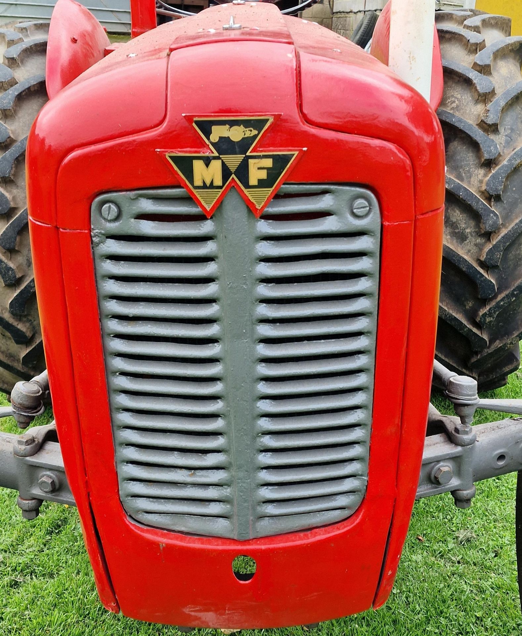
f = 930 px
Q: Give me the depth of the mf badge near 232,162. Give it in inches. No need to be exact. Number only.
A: 42
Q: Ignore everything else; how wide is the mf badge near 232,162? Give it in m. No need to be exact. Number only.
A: 0.14
